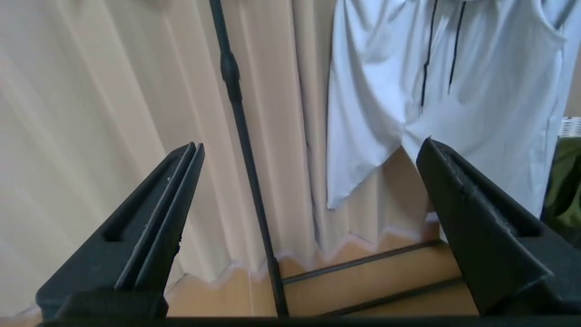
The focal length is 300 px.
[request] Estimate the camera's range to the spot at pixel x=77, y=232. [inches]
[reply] around 36.5 inches
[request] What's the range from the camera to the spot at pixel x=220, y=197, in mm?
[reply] around 984 millimetres
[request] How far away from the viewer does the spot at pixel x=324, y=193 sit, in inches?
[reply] around 39.5 inches
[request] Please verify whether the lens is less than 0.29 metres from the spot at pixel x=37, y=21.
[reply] no
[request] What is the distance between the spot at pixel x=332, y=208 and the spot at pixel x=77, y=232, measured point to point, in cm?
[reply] around 83.1 centimetres
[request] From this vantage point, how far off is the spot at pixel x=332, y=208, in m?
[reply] around 1.039 metres
